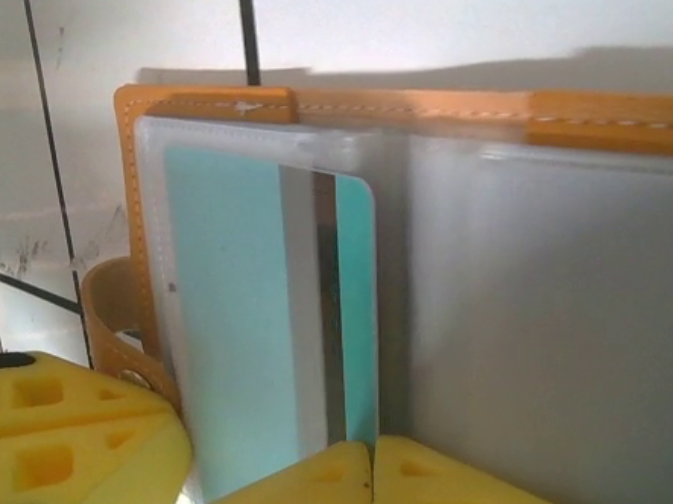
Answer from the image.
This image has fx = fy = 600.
At what distance from the camera does the card holder at 634,110 appear (m)? -> 0.063 m
From where this photo was taken, how far away is the teal credit card at 224,307 (m)? -> 0.110 m
Depth reading at the point at 242,258 (m)? -> 0.103 m
Find the real distance, not the image one, between the teal credit card at 224,307 and the card holder at 634,110. Report lengths in m. -> 0.075 m
